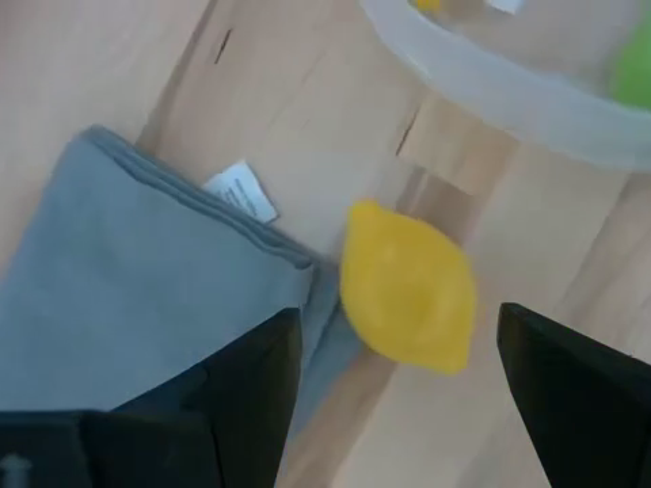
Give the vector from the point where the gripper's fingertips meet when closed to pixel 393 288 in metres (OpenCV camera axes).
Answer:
(0.003, -0.007, 0.021)

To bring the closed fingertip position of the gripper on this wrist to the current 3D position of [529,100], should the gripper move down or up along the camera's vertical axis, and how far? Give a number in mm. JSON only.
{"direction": "up", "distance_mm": 62}

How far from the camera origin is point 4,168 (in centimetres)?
18.1

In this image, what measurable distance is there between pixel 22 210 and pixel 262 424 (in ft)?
0.512

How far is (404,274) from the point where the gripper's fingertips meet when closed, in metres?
0.024

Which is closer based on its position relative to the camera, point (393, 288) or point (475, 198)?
point (393, 288)

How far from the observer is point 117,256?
6.54 inches

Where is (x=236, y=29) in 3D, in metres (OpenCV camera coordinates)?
(-0.034, -0.084, 0.173)

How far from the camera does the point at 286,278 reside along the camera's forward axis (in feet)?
0.505

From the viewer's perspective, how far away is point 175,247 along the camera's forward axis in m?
0.163

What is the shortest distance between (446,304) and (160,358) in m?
0.107

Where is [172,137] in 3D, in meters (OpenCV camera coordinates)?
(-0.059, -0.041, 0.175)

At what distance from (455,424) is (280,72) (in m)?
0.153

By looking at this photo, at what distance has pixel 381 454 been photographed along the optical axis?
169 mm

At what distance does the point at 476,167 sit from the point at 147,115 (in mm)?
130

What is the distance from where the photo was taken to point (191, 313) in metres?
0.164

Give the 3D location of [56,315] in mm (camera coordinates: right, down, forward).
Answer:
(-99, 26, 169)

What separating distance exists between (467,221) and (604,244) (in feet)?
0.176

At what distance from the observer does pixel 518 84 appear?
12.4cm

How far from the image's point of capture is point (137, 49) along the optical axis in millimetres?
177

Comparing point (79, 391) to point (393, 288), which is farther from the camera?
point (79, 391)

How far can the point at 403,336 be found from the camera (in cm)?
13.3

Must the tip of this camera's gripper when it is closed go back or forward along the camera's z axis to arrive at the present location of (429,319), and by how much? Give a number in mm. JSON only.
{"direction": "forward", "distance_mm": 21}

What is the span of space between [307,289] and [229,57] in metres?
0.095

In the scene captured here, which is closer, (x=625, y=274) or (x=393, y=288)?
(x=393, y=288)
